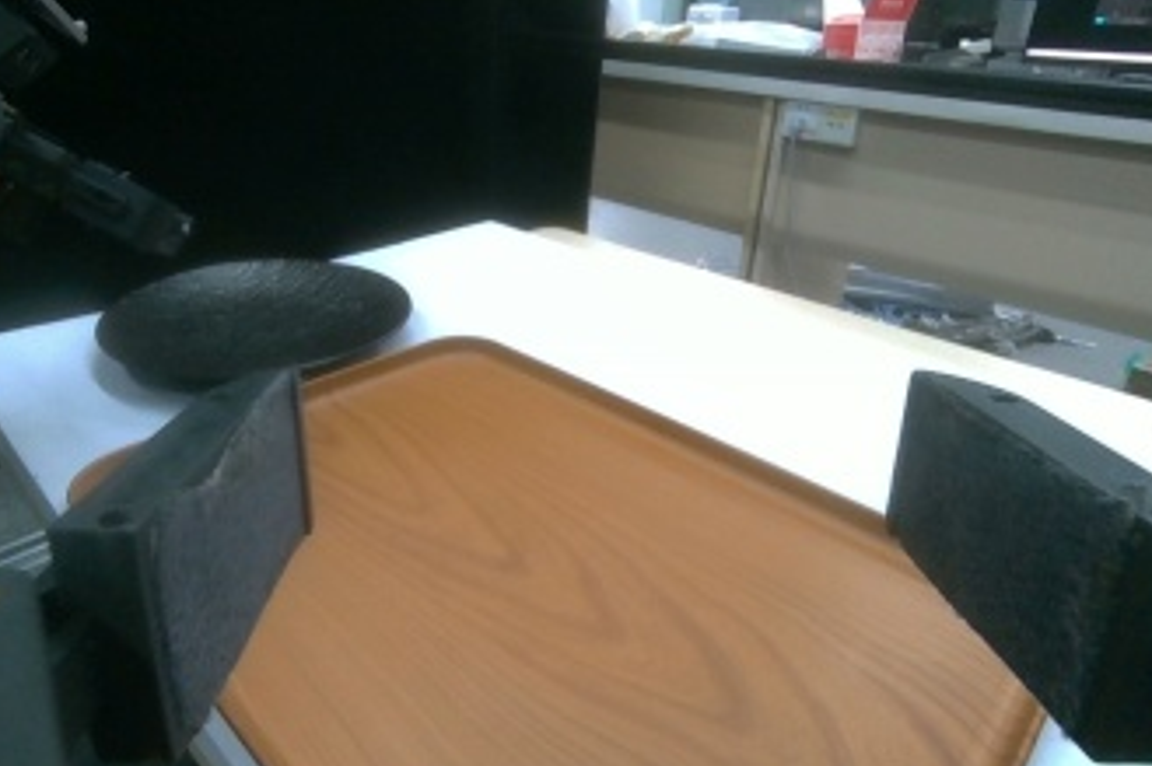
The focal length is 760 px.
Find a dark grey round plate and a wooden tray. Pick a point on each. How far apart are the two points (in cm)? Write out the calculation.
Dark grey round plate: pixel (229, 320), depth ≈ 55.2 cm
Wooden tray: pixel (579, 599), depth ≈ 30.9 cm
Offset across the image ≈ 27.0 cm
Depth offset = 55.2 - 30.9 = 24.3 cm
Total distance = √(offset across the image² + depth offset²) = √(27.0² + 24.3²) = 36.3 cm
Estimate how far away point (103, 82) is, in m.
0.752
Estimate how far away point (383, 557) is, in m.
0.328
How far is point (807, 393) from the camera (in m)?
0.480
